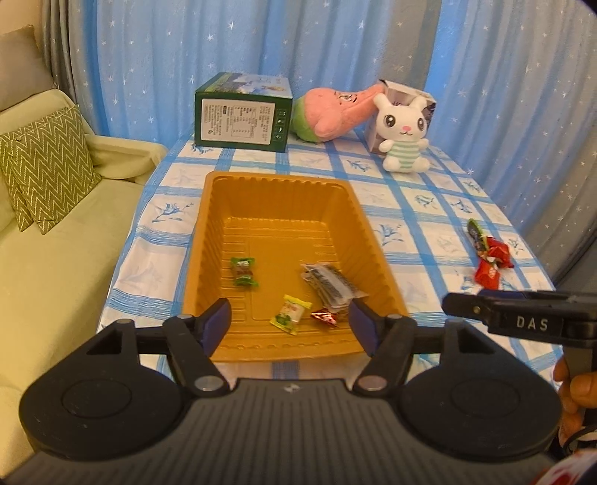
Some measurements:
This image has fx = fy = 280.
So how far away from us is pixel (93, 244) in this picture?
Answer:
747 mm
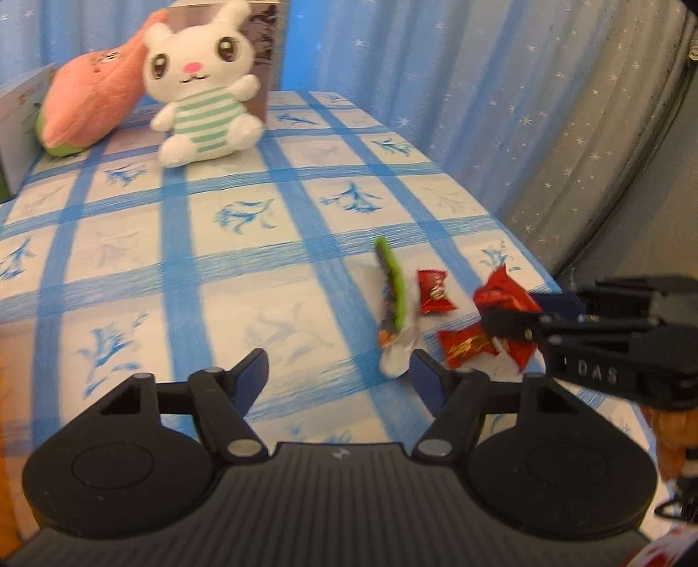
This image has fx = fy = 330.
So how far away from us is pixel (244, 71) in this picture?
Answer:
288 mm
